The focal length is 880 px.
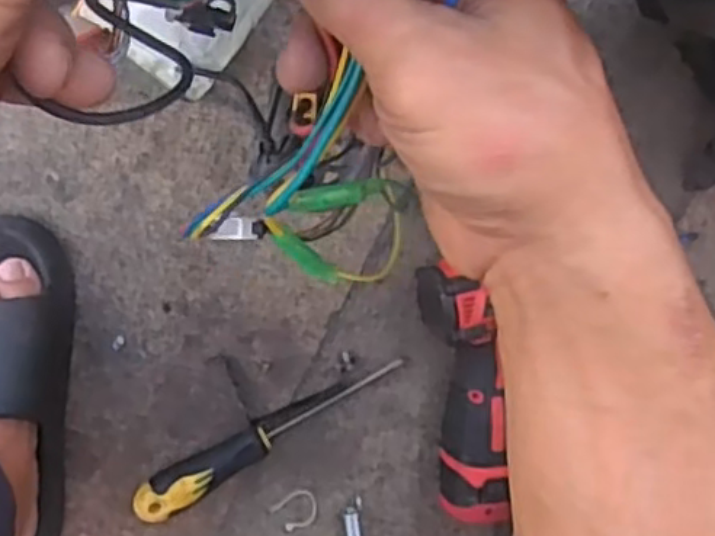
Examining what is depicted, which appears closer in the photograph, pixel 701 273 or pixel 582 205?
pixel 582 205

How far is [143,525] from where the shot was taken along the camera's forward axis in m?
0.668

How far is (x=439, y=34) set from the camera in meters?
0.214

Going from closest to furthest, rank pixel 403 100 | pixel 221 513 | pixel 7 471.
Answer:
pixel 403 100, pixel 7 471, pixel 221 513

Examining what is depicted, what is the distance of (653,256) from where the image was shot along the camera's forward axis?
0.223 m

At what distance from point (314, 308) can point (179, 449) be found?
14.7 cm

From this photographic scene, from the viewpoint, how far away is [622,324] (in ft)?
0.738

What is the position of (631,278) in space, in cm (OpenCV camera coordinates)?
(6.6, 0.2, 22.3)

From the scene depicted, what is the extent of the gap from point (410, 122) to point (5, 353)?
436mm

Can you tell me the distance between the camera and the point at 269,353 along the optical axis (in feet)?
2.185

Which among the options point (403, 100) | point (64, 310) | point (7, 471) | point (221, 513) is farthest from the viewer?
point (221, 513)

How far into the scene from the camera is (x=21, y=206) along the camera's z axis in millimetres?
608

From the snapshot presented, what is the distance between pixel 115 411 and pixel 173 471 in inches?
2.42

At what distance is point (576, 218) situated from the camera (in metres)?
0.222

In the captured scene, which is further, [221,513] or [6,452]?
[221,513]

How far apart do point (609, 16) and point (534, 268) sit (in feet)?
1.600

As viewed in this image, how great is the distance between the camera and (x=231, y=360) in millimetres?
655

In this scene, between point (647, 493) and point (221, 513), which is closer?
point (647, 493)

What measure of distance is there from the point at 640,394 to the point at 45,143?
1.609 feet

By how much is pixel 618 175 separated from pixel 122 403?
50.7cm

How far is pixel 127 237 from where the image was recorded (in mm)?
632

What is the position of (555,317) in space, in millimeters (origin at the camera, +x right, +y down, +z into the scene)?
(50, 12, 235)

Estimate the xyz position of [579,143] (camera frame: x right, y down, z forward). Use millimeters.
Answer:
(53, -31, 219)
